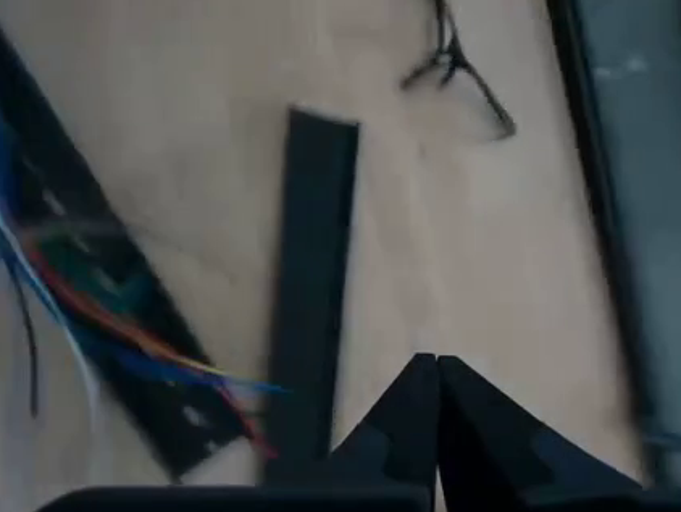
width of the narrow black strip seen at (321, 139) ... 47 millimetres
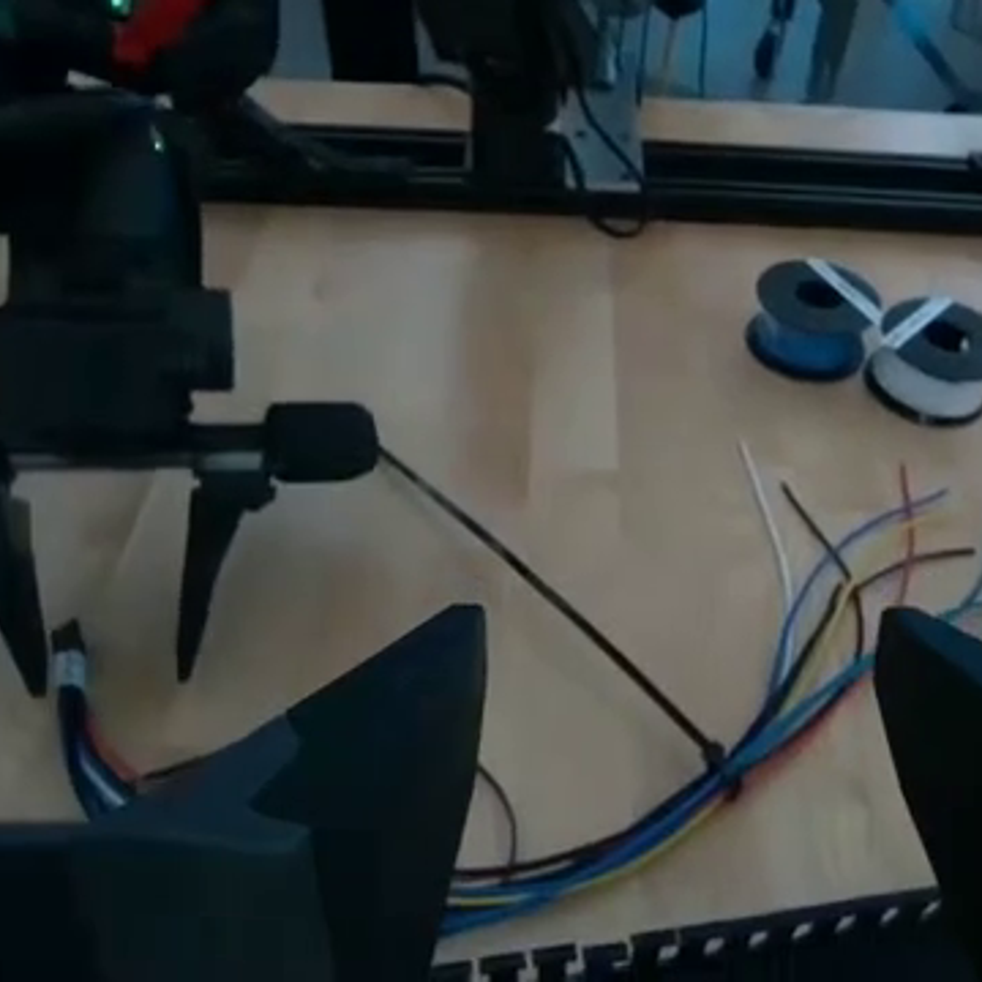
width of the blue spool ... 55 millimetres
